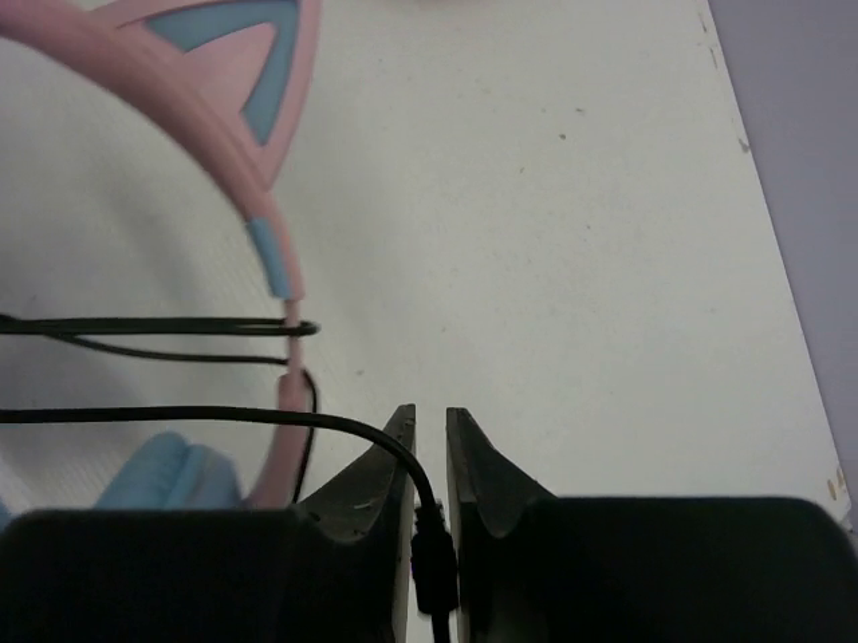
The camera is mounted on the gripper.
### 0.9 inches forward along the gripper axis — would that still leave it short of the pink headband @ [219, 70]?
yes

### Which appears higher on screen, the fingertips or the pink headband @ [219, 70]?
The pink headband @ [219, 70] is higher in the shot.

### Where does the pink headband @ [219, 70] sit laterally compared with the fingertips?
From here, 5.0 centimeters left.

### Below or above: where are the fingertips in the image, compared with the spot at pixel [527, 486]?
In the image, the fingertips are above the spot at pixel [527, 486].

